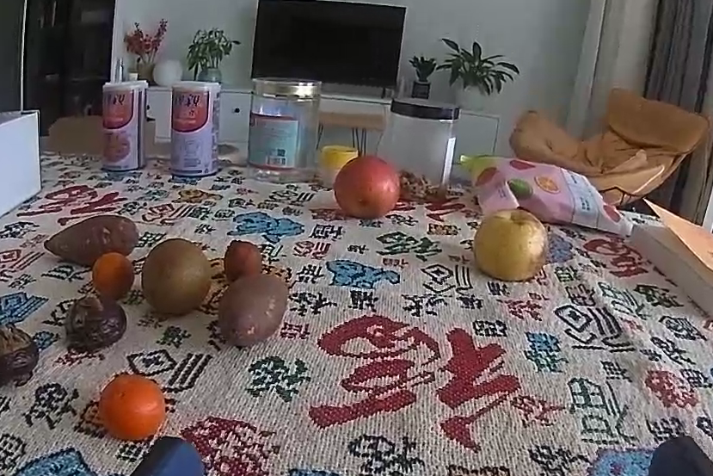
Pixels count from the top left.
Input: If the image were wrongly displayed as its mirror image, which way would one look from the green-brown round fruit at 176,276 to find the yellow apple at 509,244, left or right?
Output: left
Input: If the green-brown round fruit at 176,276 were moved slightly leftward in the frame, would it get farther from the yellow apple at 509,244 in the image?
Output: yes
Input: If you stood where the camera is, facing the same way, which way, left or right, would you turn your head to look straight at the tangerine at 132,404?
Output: left
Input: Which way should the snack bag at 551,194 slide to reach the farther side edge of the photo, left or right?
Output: left
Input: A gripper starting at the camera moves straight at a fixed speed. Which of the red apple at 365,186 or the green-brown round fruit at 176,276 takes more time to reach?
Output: the red apple
